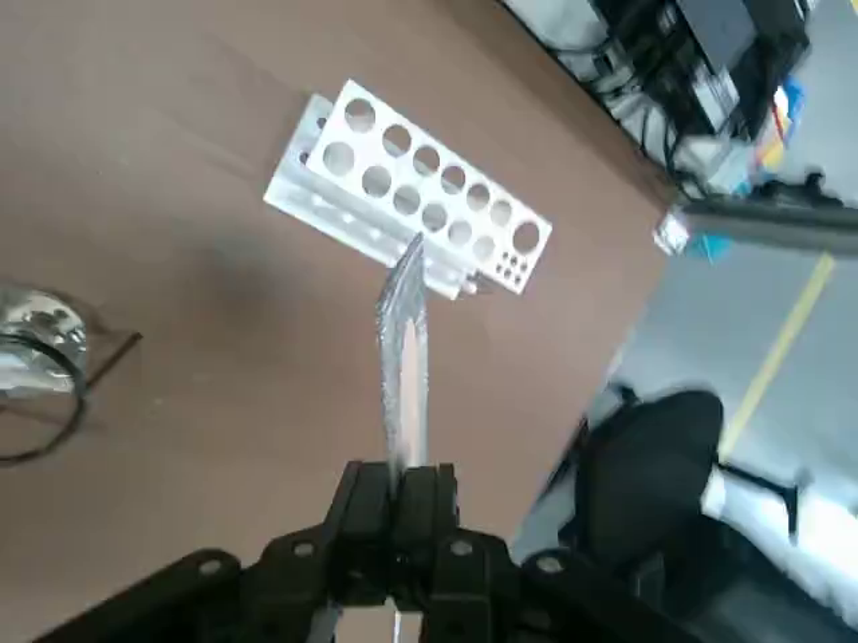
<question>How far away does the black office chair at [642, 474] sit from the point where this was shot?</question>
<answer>1.430 meters</answer>
